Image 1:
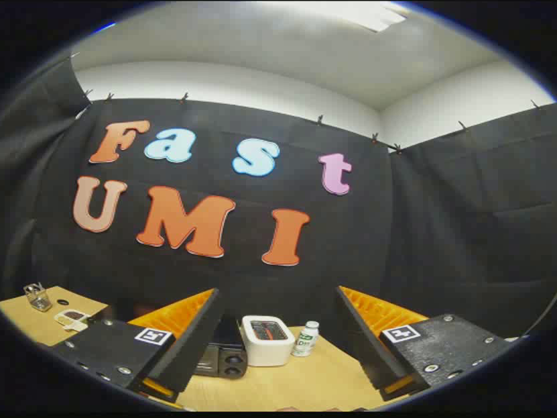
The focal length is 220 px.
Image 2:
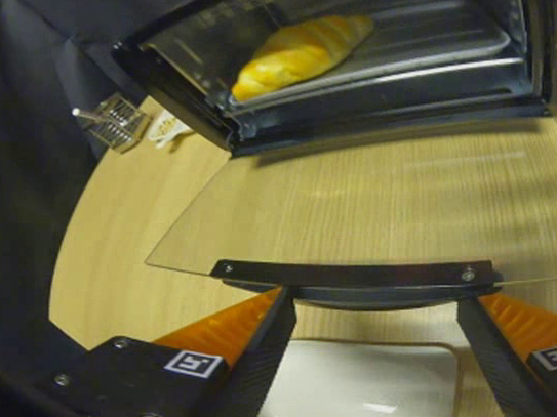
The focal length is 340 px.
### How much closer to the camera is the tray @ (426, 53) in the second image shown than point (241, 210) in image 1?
23.1 inches

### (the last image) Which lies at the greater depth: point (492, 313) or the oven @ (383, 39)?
the oven @ (383, 39)

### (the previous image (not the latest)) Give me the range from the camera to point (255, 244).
31.6 inches

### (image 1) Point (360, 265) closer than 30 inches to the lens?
no

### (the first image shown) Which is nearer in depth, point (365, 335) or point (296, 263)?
point (365, 335)

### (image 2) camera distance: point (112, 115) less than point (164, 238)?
no

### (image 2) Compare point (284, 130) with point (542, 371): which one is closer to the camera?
point (542, 371)

